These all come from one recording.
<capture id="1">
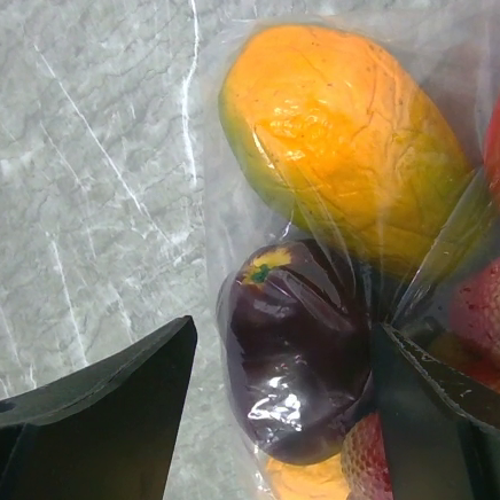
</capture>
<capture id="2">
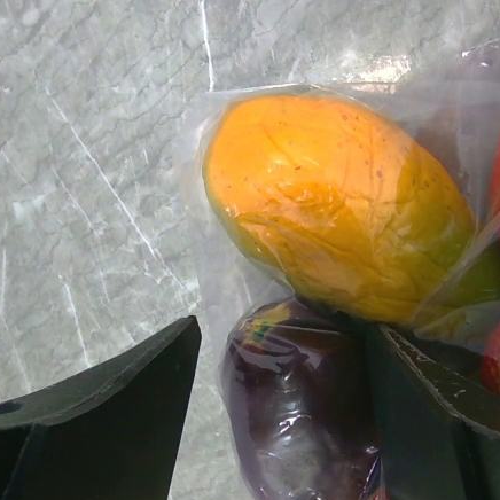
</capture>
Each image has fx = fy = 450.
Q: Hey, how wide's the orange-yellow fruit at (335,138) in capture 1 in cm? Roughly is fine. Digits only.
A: 8
